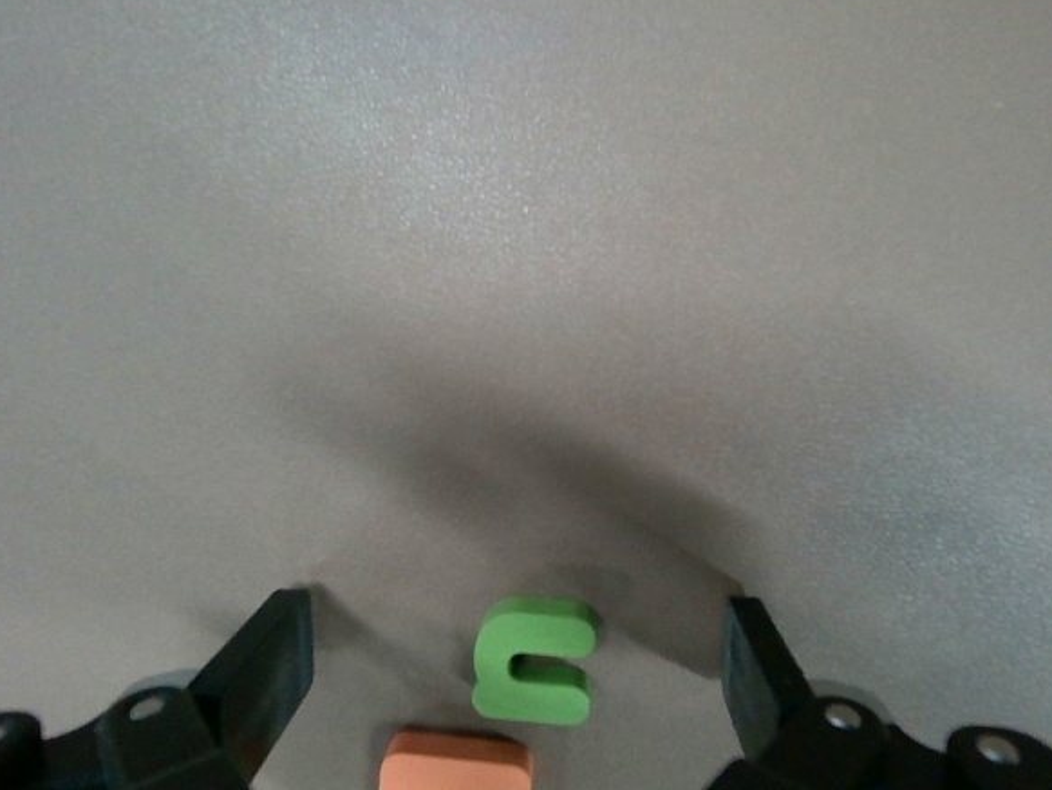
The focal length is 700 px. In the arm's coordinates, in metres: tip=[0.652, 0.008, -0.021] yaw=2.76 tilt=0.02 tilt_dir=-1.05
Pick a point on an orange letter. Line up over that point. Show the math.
Orange letter: pixel (458, 761)
Going straight down, the gripper lands at: (518, 628)
Gap right in the image ≈ -0.011 m
Gap up in the image ≈ -0.018 m
Image right, in the arm's axes = (cos(yaw), sin(yaw)) = (cos(2.76), sin(2.76)) = (-0.928, 0.372)
Image up, in the arm's axes = (-sin(yaw), cos(yaw)) = (-0.372, -0.928)
Move = gap right × image right + gap up × image up = -0.011 × (-0.928, 0.372) + (-0.018) × (-0.372, -0.928) = (0.017, 0.013) m
Target = tip + move = (0.652, 0.008) + (0.017, 0.013) = (0.669, 0.021) m
Length of the move = √(0.017² + 0.013²) = 0.021 m
Lined up already (within 0.02 m)? 0.021 ≥ 0.02, so no
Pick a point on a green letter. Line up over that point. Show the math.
Green letter: pixel (534, 660)
Going straight down, the gripper lands at: (518, 628)
Gap right in the image ≈ 0.004 m
Gap up in the image ≈ 0.001 m
Image right, in the arm's axes = (cos(yaw), sin(yaw)) = (cos(2.76), sin(2.76)) = (-0.928, 0.372)
Image up, in the arm's axes = (-sin(yaw), cos(yaw)) = (-0.372, -0.928)
Move = gap right × image right + gap up × image up = 0.004 × (-0.928, 0.372) + 0.001 × (-0.372, -0.928) = (-0.004, 0.001) m
Target = tip + move = (0.652, 0.008) + (-0.004, 0.001) = (0.648, 0.009) m
Length of the move = √((-0.004)² + 0.001²) = 0.004 m
Lined up already (within 0.02 m)? 0.004 < 0.02, so yes
